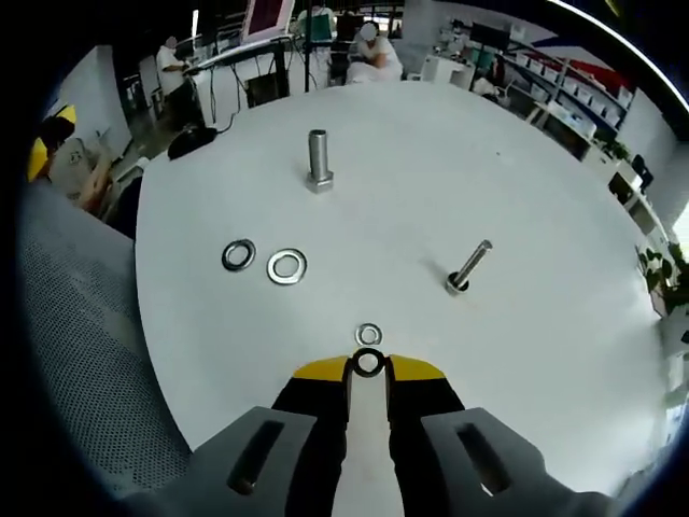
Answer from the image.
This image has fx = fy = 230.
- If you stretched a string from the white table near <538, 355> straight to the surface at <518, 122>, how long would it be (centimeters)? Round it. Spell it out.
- eighty-two centimetres
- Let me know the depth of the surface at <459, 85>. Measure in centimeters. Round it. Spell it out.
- two hundred sixty-six centimetres
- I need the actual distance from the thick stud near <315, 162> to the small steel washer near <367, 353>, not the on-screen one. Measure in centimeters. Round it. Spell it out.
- nineteen centimetres
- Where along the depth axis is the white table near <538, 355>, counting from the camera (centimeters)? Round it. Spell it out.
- fifteen centimetres
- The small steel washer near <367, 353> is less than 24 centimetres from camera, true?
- yes
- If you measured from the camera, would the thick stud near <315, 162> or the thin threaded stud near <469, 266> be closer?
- the thin threaded stud
